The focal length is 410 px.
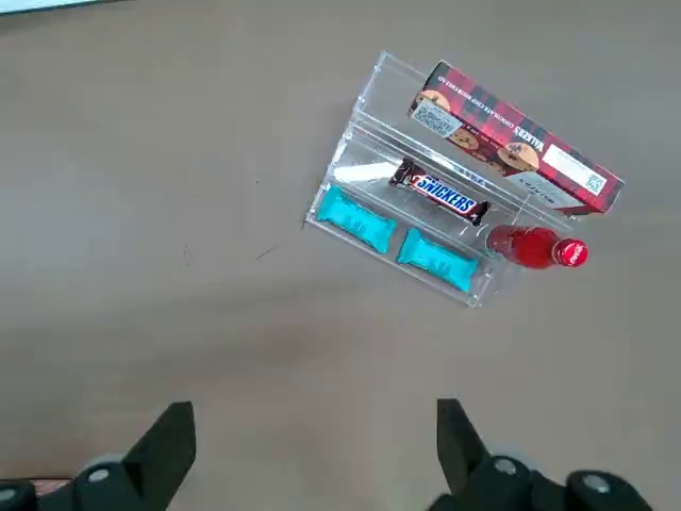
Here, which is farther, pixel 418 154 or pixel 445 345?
pixel 445 345

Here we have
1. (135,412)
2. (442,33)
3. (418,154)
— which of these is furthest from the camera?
(135,412)

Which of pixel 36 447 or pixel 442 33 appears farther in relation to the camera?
pixel 36 447

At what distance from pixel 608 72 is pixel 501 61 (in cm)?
17.4

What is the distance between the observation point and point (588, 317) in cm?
69.5

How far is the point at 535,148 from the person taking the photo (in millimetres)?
432

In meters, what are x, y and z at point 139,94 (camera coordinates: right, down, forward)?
(-0.317, -0.256, 0.642)

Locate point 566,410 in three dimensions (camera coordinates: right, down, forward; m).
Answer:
(0.391, 0.266, 0.710)

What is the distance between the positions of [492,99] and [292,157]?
0.331 m

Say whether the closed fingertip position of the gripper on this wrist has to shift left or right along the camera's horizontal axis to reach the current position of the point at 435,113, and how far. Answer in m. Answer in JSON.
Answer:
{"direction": "right", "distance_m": 0.111}

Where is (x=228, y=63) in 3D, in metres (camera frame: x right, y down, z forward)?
(-0.178, -0.304, 0.642)

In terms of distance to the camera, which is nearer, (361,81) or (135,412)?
(361,81)

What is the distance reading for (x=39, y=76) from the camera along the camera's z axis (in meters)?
0.636

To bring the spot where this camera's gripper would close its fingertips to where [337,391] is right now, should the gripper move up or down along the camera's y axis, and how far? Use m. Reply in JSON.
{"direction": "down", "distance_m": 0.173}

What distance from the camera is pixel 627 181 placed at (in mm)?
674

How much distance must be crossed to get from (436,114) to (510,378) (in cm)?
48.0

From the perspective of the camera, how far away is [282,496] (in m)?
0.714

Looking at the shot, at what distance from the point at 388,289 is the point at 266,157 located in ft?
0.957

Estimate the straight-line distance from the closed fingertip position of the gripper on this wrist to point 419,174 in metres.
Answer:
0.457

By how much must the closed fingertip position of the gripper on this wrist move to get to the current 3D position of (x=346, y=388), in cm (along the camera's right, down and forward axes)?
(1.6, 16.7, 54.3)

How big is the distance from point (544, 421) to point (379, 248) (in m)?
0.423

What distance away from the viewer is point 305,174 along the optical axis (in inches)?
26.03

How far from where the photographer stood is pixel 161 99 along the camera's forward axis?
0.644m

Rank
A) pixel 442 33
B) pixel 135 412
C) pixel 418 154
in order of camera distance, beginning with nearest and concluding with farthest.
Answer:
pixel 418 154 → pixel 442 33 → pixel 135 412

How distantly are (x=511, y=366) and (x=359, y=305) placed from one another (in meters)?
0.283

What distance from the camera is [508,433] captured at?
28.06 inches

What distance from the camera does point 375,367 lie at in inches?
27.41
